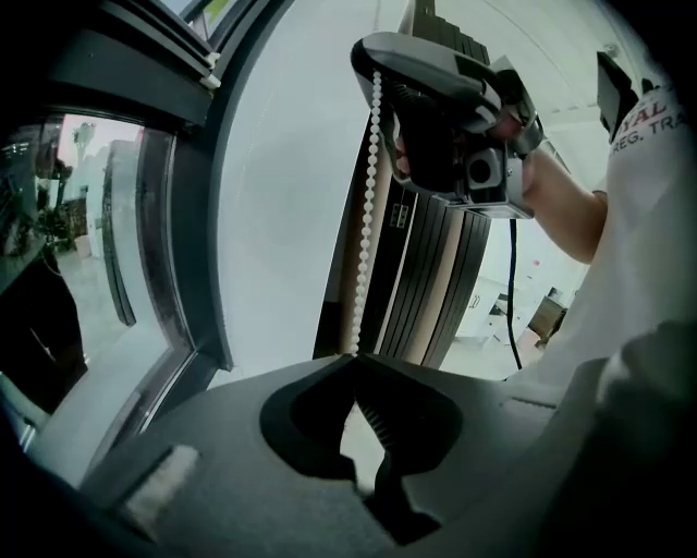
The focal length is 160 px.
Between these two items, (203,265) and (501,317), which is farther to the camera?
(501,317)

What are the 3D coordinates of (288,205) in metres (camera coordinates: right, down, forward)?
(-0.112, -0.128, 0.273)

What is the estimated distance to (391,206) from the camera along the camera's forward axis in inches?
12.77

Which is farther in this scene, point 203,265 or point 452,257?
point 452,257

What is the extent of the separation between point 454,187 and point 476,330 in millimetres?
1822

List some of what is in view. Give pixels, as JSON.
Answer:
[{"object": "bead chain", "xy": [368, 217]}]

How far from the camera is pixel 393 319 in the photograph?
1.825 ft

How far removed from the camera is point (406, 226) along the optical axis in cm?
34.2

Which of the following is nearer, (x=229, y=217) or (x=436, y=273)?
(x=229, y=217)

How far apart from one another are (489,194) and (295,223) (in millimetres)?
285

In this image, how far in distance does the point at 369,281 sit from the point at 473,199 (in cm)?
30.0

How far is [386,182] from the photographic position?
1.003 feet

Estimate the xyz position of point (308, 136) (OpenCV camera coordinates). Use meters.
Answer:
(-0.071, -0.239, 0.227)

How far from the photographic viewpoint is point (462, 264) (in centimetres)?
49.9

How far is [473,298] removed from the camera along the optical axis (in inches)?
44.84

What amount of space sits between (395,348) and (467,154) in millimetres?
650

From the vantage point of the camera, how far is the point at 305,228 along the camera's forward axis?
0.966ft

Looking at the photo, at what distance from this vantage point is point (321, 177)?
0.852ft
